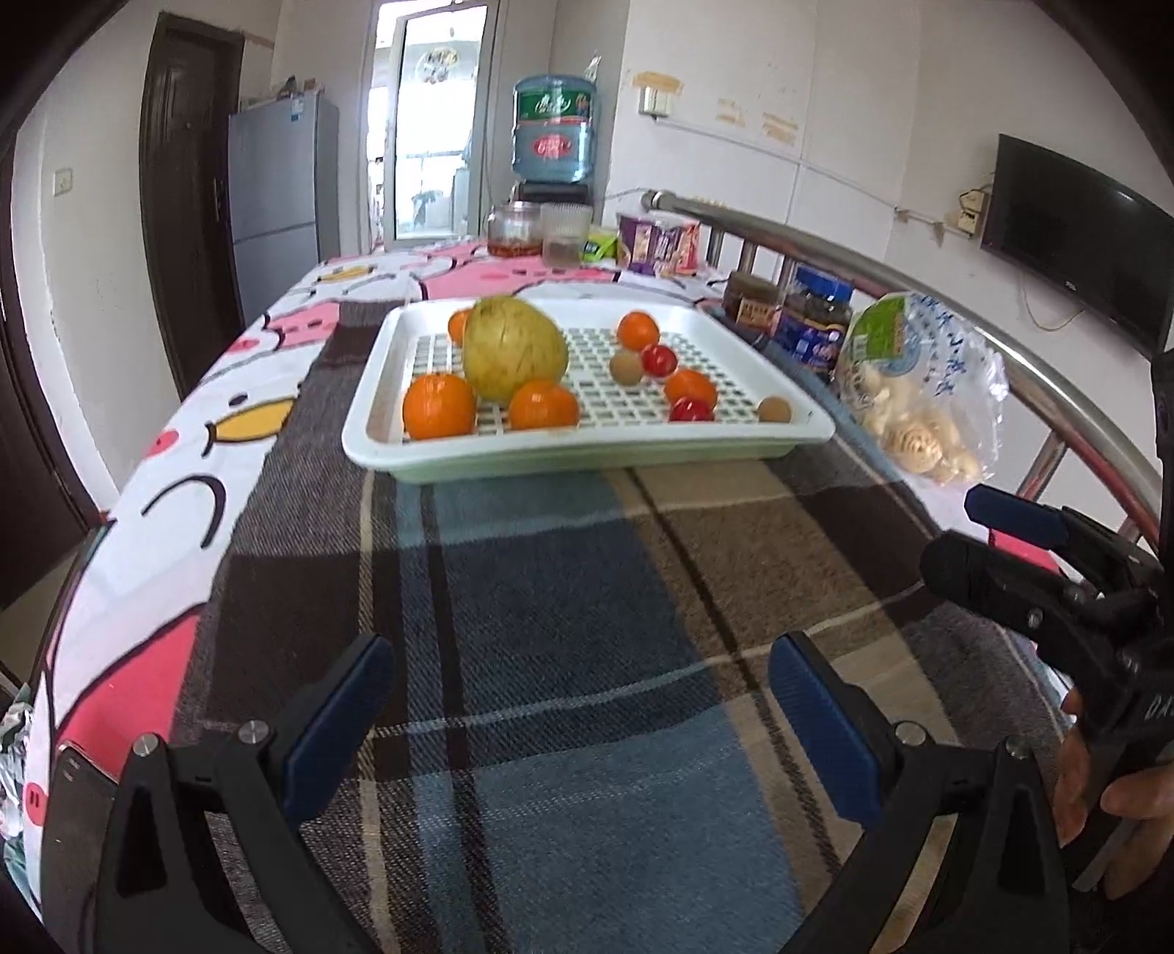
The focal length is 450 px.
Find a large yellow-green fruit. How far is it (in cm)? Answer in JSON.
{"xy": [511, 346], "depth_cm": 25.2}
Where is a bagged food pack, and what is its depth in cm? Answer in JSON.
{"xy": [919, 379], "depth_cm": 30.5}
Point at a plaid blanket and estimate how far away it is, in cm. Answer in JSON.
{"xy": [580, 766], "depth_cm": 14.1}
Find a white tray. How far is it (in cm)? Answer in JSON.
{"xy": [625, 428], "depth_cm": 23.8}
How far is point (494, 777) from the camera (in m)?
0.14
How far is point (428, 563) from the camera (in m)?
0.20
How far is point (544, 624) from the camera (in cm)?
18.7
